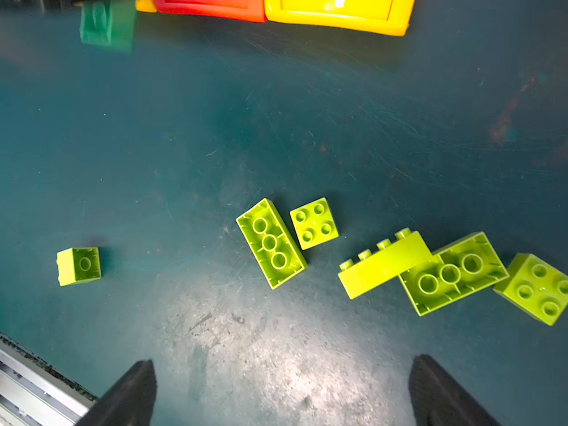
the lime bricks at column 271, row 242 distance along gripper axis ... 17 cm
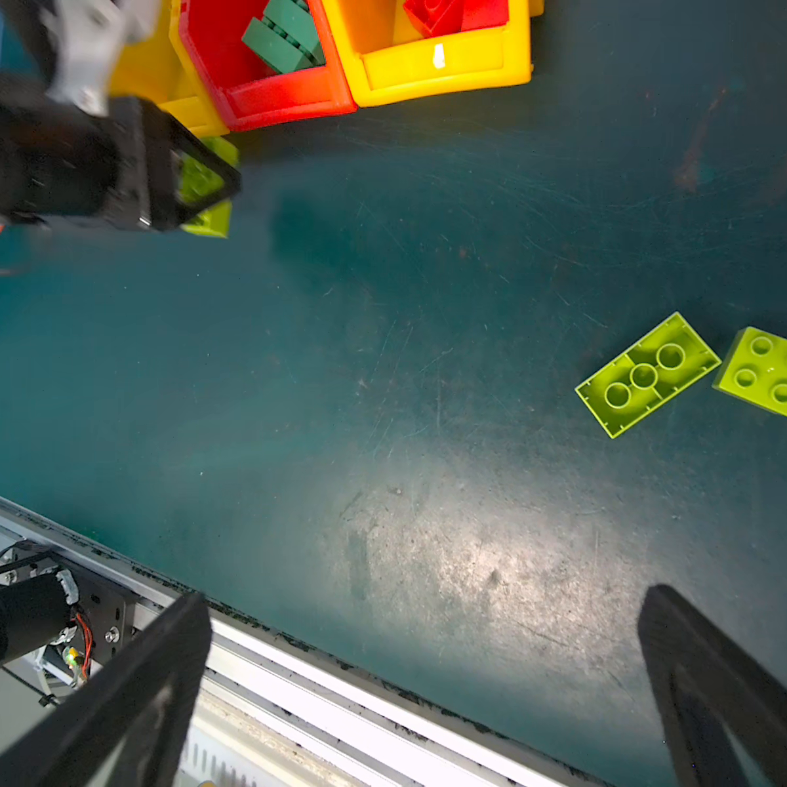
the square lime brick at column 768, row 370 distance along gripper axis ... 14 cm
